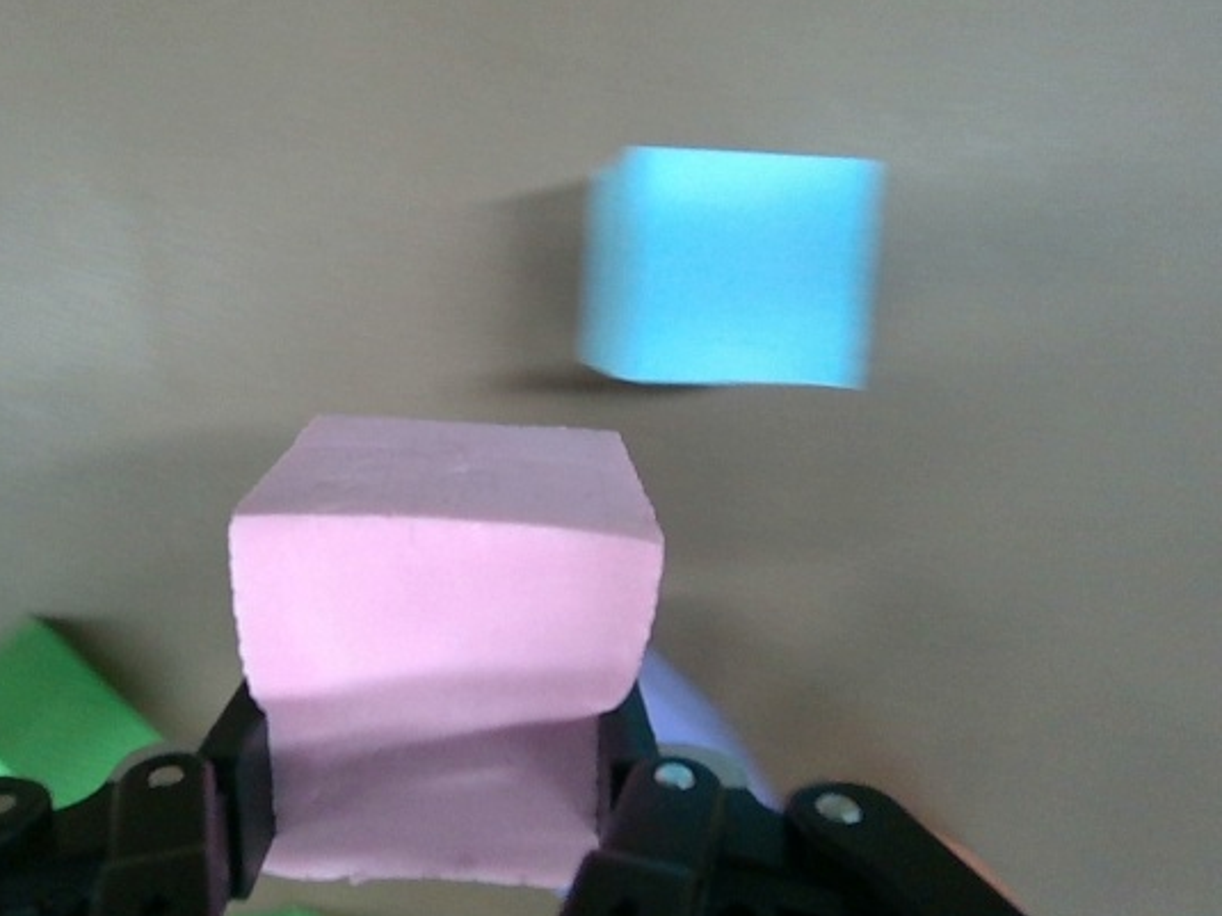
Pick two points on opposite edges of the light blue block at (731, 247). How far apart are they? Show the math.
True size ≈ 6.0 cm
Endpoints: (724, 384), (736, 151)
Size in pixels = √((736 - 724)² + (384 - 151)²) = 233 px
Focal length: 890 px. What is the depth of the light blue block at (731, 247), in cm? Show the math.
Depth = focal length · true size / size in pixels = 890 · 6.0 / 233 = 22.9 cm
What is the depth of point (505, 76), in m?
0.277
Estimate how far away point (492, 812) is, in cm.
13.7
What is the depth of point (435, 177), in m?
0.279
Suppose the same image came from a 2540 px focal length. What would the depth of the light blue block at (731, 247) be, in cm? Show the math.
Depth = focal length · true size / size in pixels = 2540 · 6.0 / 233 = 65.4 cm
